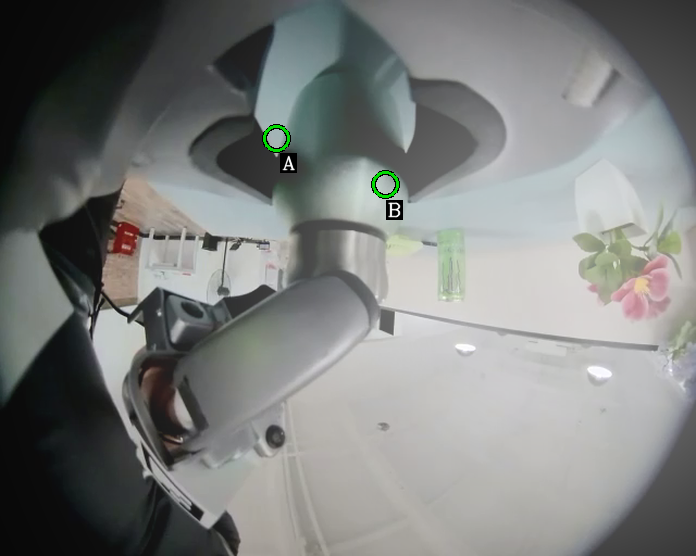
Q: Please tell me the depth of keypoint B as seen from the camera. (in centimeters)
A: 9
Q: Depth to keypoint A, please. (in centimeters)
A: 11
